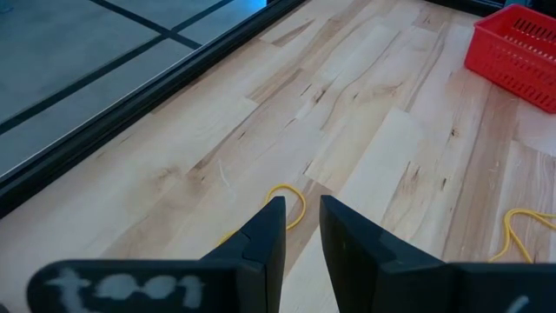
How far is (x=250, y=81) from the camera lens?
36.1 centimetres

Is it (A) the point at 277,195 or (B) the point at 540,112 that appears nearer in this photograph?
(A) the point at 277,195

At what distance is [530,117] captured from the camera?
33.7 cm

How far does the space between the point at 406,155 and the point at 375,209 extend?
78 millimetres

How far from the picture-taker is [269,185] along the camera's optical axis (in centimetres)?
26.8

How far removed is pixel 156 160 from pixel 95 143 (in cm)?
6.7

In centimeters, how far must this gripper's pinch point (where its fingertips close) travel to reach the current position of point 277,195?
15.4

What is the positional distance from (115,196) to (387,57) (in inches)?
15.18

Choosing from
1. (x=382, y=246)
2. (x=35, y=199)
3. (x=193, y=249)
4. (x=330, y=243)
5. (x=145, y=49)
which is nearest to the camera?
(x=382, y=246)

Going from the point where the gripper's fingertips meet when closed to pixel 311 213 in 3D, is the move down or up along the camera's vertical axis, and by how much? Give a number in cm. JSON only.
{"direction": "down", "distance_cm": 2.9}

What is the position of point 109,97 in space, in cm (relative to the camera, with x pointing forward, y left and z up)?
(155.7, 95.2, 34.5)

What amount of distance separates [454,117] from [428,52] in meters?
0.139

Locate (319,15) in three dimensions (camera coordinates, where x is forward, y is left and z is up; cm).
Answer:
(47.4, -6.7, 24.4)

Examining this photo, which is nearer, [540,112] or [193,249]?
[193,249]

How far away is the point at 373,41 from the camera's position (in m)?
0.430

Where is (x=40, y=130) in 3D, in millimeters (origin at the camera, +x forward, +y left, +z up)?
(1398, 1203, 145)

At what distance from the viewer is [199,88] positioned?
1.143ft

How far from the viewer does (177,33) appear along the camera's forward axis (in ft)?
6.533

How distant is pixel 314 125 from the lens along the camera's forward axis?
317 millimetres

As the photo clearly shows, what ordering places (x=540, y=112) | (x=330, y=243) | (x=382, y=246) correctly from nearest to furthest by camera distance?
(x=382, y=246)
(x=330, y=243)
(x=540, y=112)

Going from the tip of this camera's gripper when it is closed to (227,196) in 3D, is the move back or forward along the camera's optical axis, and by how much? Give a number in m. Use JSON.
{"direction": "forward", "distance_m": 0.150}

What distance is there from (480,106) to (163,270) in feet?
1.371

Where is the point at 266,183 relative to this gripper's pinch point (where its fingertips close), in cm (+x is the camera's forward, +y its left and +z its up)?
(15.9, 2.3, -0.4)

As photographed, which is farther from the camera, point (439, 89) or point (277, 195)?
point (439, 89)

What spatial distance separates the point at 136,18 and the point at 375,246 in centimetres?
254.8

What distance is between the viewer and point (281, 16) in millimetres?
466

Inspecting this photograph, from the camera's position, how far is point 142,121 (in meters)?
0.312
